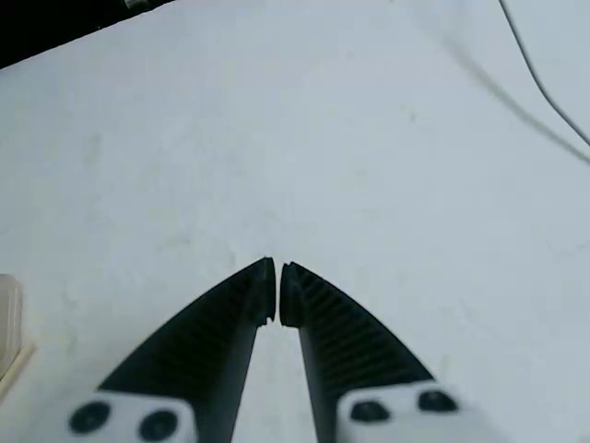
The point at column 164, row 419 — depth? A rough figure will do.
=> 0.07m
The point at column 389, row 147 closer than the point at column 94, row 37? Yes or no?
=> Yes
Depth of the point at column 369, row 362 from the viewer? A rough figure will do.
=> 0.09m
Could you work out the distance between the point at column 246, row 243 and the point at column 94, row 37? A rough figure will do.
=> 0.24m
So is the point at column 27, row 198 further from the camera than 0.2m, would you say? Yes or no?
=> Yes
